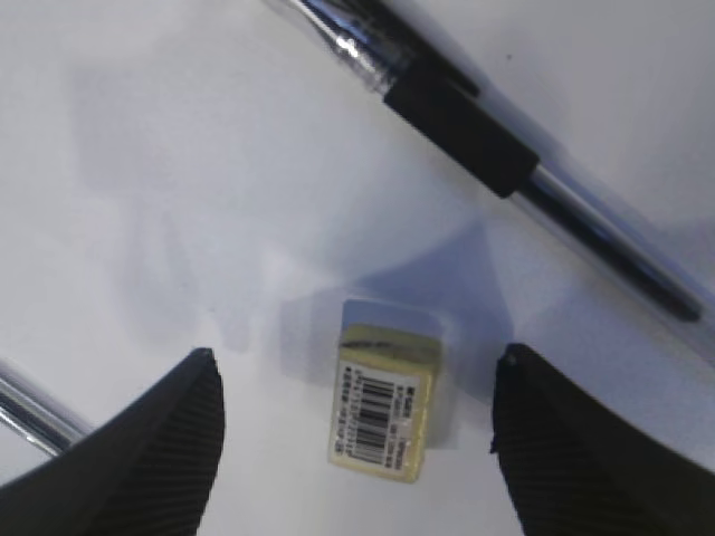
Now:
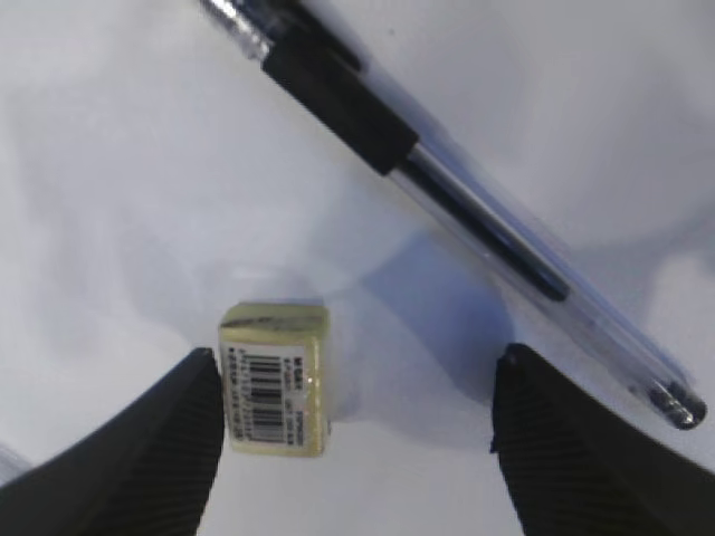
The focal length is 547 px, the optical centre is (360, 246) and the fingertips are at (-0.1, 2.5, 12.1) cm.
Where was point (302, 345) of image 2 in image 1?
[418, 376]
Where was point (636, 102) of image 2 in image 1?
out of view
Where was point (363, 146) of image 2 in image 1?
[484, 172]
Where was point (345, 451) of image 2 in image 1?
[436, 478]
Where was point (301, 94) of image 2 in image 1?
[422, 125]
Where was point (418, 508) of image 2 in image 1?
out of view
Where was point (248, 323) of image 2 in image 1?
[367, 346]
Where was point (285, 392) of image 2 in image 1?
[392, 417]
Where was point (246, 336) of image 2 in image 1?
[364, 359]
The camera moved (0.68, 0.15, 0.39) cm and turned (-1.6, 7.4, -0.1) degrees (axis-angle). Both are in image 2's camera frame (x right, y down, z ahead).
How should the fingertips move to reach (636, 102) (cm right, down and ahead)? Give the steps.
In image 1: out of view, so can't triangulate
Depth by eye ≈ 10.2 cm
Right of the camera = (x - centre x) · depth / focal length = (636 - 360) · 10.2 / 547 = 5.1 cm
Down from the camera = (y - centre y) · depth / focal length = (102 - 246) · 10.2 / 547 = -2.7 cm
Offset = (right, down, depth) - fingertips = (5.1, -2.7, 10.2) - (-0.1, 2.5, 12.1) = (5.2, -5.2, -1.9) cm
Is that point where the fingertips would close? no
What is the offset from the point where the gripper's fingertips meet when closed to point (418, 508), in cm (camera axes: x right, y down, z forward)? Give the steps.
In image 1: out of view, so can't triangulate
Depth by eye ≈ 14.3 cm
Right of the camera = (x - centre x) · depth / focal length = (418 - 360) · 14.3 / 547 = 1.5 cm
Down from the camera = (y - centre y) · depth / focal length = (508 - 246) · 14.3 / 547 = 6.8 cm
Offset = (right, down, depth) - fingertips = (1.5, 6.8, 14.3) - (-0.1, 2.5, 12.1) = (1.6, 4.3, 2.2) cm
Is that point where the fingertips would close? no
